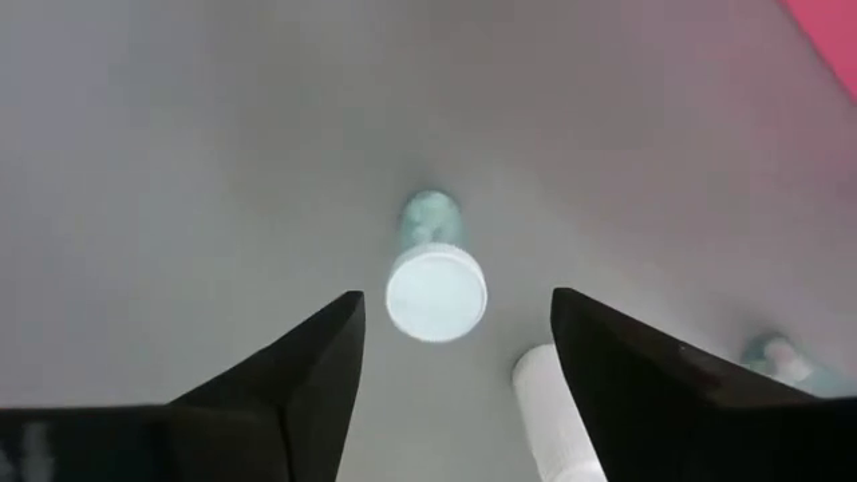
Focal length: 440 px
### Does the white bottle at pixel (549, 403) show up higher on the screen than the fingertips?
No.

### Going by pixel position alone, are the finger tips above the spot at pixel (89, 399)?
Yes.

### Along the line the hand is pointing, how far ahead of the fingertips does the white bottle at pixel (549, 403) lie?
About 38 millimeters along the axis.

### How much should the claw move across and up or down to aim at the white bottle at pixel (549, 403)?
37 millimeters right and 63 millimeters down should do it.

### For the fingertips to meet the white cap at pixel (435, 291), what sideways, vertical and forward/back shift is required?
Move 8 millimeters left, 8 millimeters up and 6 millimeters back.

